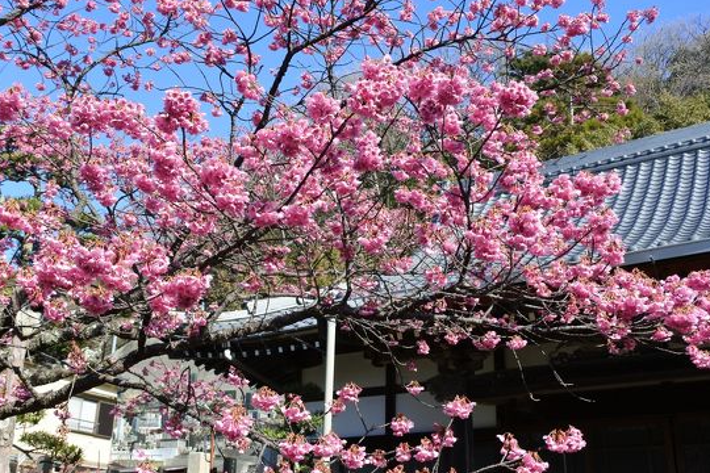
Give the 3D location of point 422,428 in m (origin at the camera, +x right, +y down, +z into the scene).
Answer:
(0.66, 1.88, 6.89)

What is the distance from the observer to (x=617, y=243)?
4.74 metres

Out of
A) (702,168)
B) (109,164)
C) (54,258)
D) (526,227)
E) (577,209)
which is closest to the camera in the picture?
(54,258)

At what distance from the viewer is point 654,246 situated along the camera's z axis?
573 centimetres

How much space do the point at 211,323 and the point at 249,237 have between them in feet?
3.47

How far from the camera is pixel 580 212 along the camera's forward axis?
4.88 m

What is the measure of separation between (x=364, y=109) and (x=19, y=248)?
605cm

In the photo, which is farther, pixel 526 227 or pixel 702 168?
pixel 702 168

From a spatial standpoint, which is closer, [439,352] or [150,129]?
[150,129]

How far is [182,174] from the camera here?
3.84 m

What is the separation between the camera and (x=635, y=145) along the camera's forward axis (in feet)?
31.5

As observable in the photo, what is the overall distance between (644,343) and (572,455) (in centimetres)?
170

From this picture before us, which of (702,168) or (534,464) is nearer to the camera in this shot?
(534,464)

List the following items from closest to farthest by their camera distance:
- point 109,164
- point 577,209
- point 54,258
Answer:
point 54,258 < point 577,209 < point 109,164

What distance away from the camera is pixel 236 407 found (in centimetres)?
447

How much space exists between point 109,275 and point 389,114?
2130 mm

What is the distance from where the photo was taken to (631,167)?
907 cm

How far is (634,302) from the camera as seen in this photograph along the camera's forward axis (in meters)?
4.36

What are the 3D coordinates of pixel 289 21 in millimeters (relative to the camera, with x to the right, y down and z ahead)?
(-518, -1709, 5580)

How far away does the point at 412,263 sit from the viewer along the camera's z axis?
246 inches

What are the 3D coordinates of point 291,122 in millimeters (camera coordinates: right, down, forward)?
(-332, -592, 3652)

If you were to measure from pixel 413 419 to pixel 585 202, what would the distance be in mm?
3112

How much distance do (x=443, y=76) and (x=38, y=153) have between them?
521cm
